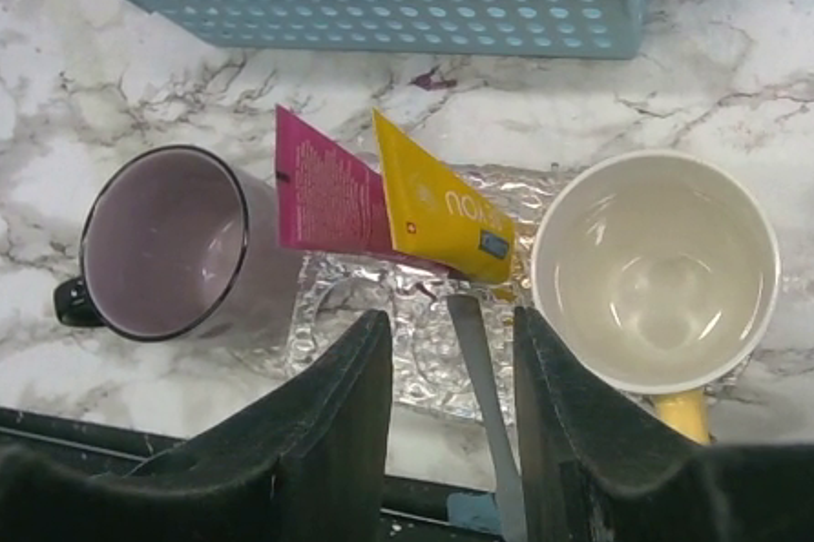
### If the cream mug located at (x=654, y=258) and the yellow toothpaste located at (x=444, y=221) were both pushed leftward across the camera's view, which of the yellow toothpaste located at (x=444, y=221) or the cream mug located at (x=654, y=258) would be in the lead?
the yellow toothpaste

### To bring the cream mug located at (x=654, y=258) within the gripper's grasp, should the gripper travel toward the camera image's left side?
no

